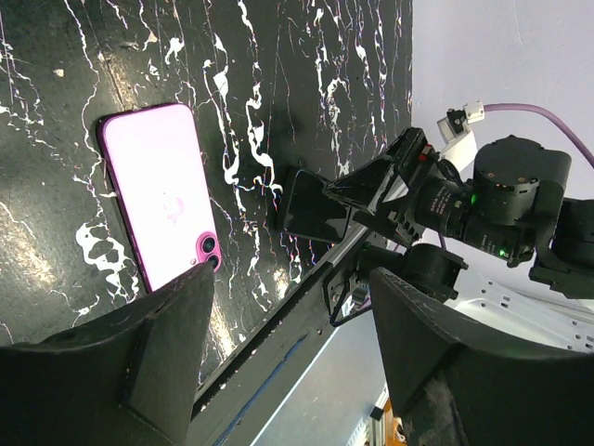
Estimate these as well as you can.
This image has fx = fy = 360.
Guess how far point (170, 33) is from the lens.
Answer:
approximately 25.0 cm
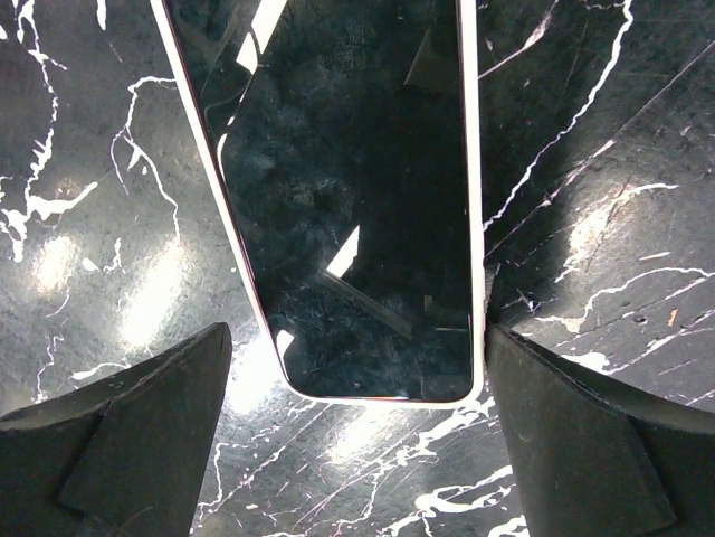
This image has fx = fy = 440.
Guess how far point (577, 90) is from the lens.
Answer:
approximately 10.7 cm
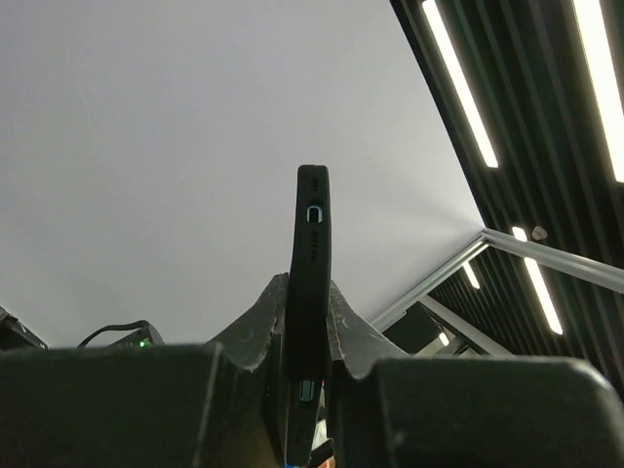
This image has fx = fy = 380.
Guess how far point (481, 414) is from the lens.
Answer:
approximately 3.1 cm
